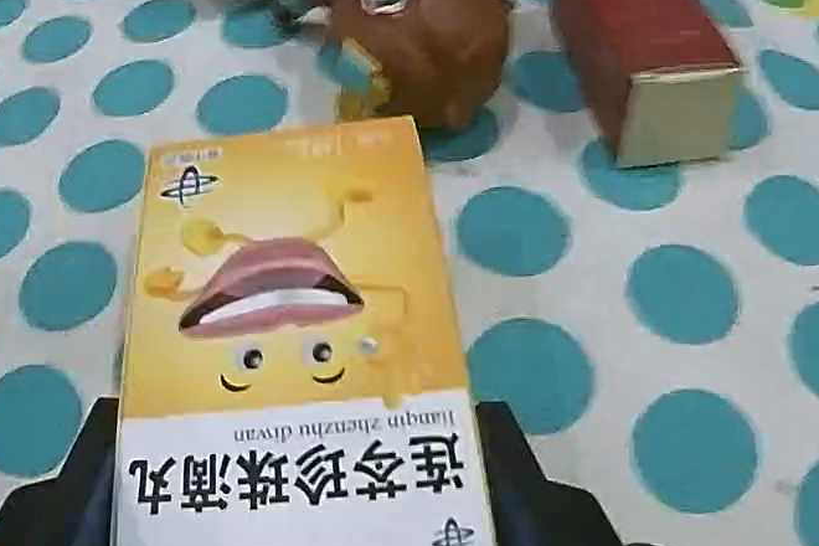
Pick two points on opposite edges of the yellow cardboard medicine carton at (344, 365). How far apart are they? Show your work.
Physical size ~ 5.1 cm
Edges: (122, 365), (465, 365)
Apparent size = 465 - 122 = 343 px
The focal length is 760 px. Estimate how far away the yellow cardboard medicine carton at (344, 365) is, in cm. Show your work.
Distance = focal length * physical size / apparent size = 760 * 5.1 / 343 = 11.3 cm
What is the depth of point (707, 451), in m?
0.119
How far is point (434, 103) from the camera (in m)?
0.160
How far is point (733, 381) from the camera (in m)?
0.126
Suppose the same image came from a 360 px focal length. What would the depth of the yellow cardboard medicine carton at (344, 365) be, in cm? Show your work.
Distance = focal length * physical size / apparent size = 360 * 5.1 / 343 = 5.4 cm
